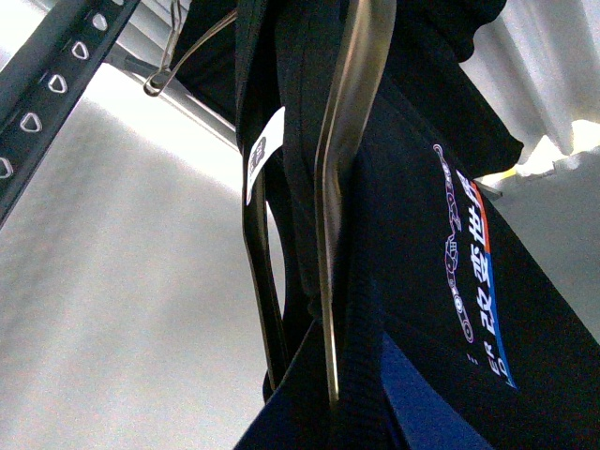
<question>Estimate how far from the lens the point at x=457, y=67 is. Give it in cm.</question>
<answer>68.4</answer>
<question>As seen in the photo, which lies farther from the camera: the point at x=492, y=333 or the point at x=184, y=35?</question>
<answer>point at x=184, y=35</answer>
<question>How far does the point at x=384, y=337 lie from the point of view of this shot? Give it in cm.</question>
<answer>7.7</answer>
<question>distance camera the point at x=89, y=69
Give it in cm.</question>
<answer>40.1</answer>
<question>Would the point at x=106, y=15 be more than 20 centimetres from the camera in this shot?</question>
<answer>Yes</answer>
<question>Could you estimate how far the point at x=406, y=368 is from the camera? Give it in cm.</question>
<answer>7.2</answer>
